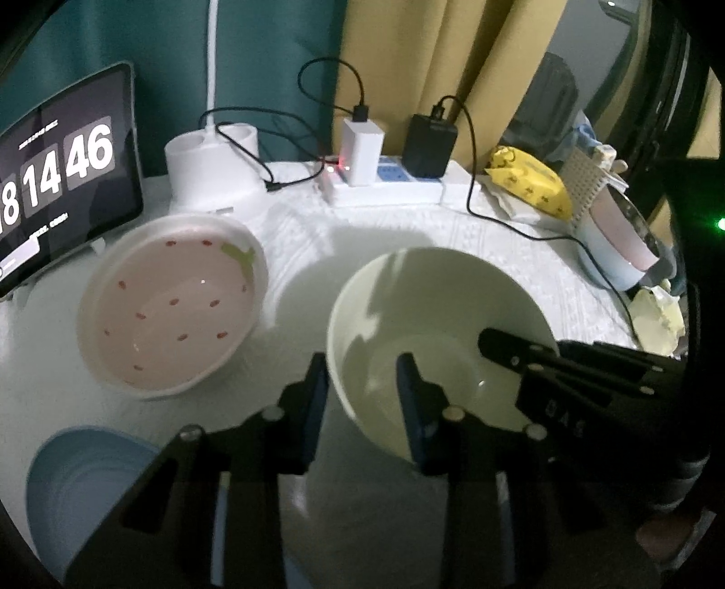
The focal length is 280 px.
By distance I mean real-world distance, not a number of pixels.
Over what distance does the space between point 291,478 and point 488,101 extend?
1.329ft

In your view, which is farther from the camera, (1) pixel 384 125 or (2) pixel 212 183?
(1) pixel 384 125

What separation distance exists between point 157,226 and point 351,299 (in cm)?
14.1

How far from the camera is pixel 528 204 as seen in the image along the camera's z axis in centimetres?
31.3

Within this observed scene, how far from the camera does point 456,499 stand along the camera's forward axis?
4.6 cm

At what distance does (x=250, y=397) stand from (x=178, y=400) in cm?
4.8

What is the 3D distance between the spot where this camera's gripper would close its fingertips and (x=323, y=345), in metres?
0.054

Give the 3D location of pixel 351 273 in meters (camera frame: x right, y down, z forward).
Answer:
(-0.007, -0.015, 0.219)

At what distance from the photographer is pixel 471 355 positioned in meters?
0.172

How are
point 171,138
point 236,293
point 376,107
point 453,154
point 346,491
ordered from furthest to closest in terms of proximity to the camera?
point 453,154
point 376,107
point 171,138
point 236,293
point 346,491

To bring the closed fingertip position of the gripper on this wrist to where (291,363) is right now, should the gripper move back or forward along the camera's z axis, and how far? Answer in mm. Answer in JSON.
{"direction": "forward", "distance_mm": 36}

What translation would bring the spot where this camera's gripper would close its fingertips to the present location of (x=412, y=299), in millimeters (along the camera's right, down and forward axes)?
(32, -30, 39)

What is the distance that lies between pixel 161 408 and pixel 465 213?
1.128ft

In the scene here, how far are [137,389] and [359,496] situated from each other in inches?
4.90

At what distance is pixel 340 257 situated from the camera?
0.228 m

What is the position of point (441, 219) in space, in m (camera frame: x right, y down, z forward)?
(0.087, -0.079, 0.286)

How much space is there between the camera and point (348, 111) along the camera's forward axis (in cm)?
27.2

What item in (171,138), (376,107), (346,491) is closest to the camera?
(346,491)

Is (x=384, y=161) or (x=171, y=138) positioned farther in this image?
(x=384, y=161)

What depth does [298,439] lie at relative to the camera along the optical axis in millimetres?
72

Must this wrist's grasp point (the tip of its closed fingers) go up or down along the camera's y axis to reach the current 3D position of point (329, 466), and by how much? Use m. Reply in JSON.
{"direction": "down", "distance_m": 0.062}

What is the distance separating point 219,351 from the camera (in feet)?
0.505

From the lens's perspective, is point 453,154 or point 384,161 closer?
point 384,161

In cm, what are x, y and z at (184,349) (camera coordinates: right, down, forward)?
(-11.4, 3.7, 15.1)

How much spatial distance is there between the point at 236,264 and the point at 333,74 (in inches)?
9.86

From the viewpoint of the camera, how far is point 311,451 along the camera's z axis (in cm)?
7.6

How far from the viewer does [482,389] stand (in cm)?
15.8
